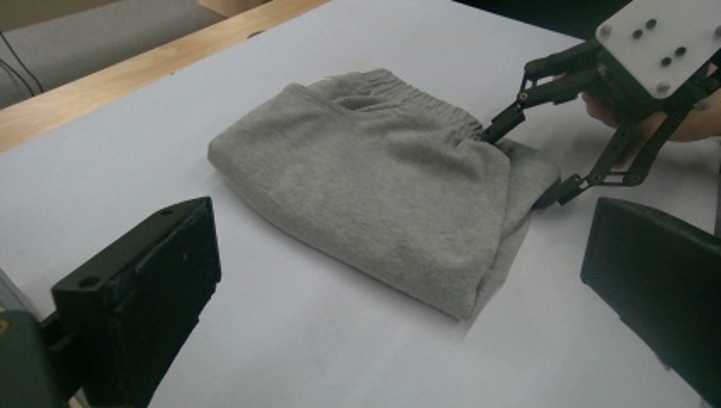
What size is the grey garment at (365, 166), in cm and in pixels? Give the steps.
Real size ≈ 22.1 cm
Edges: (256, 110), (519, 245)
Apparent size = √((519 - 256)² + (245 - 110)²) = 296 px
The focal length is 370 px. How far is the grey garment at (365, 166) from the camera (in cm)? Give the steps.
Distance from the camera = focal length · real size / apparent size = 370 · 22.1 / 296 = 27.6 cm
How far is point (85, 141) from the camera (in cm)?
31.8
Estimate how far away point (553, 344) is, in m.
0.221
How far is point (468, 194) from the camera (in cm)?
27.7
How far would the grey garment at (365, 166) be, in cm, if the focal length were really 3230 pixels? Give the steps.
Distance from the camera = focal length · real size / apparent size = 3230 · 22.1 / 296 = 241.2 cm
